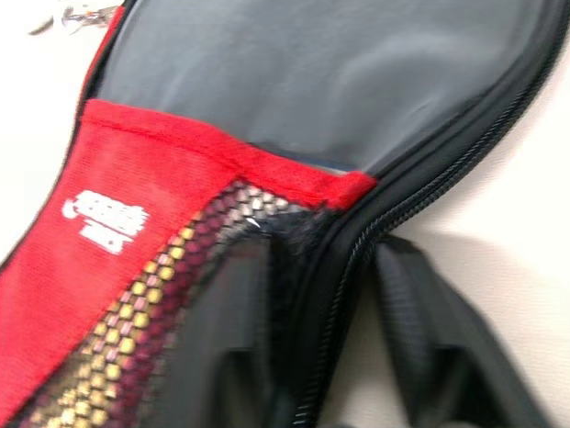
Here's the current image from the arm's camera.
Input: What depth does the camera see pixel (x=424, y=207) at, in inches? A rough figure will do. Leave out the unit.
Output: 3
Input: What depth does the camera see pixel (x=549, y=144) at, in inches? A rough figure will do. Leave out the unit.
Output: 4
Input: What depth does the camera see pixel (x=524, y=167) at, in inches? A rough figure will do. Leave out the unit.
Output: 4
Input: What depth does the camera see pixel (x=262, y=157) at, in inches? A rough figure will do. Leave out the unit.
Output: 4
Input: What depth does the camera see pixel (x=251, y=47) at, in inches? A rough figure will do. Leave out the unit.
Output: 5
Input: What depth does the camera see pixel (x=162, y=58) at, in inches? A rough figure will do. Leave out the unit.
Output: 5
